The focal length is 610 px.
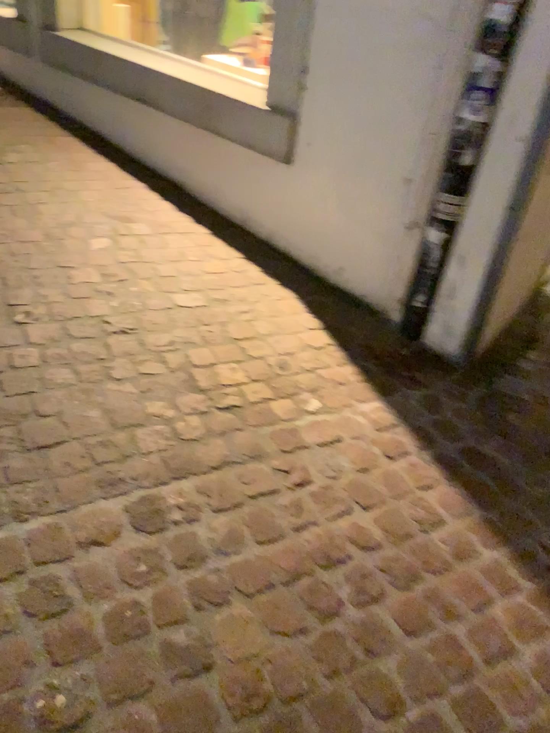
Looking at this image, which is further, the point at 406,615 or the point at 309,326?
the point at 309,326

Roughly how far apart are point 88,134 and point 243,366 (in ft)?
6.65

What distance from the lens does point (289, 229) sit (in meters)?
2.57

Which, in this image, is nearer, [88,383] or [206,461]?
[206,461]

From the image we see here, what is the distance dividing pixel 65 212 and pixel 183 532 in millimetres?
1713

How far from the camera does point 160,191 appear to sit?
2.95 meters

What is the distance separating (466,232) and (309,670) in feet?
4.78

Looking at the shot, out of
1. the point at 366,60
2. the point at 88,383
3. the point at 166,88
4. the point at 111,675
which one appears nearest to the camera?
the point at 111,675

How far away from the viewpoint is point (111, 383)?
181 centimetres

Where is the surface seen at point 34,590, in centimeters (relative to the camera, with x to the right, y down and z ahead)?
(-49, 48, 125)

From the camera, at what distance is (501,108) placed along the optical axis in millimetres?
1833

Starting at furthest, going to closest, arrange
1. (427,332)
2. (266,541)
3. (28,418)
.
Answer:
(427,332) > (28,418) > (266,541)

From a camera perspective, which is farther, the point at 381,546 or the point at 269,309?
the point at 269,309

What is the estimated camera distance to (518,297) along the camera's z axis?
3.05 m

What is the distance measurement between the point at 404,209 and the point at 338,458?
965 mm

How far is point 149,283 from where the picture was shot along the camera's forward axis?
230 cm

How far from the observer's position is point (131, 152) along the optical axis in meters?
3.12

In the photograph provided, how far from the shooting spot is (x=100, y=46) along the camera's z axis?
10.6ft

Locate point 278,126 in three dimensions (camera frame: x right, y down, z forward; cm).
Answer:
(2, -93, 241)

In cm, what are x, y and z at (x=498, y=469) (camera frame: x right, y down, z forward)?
(68, 34, 183)

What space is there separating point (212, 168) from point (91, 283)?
0.90 m

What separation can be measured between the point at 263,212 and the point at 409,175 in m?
0.74

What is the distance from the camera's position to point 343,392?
201 cm
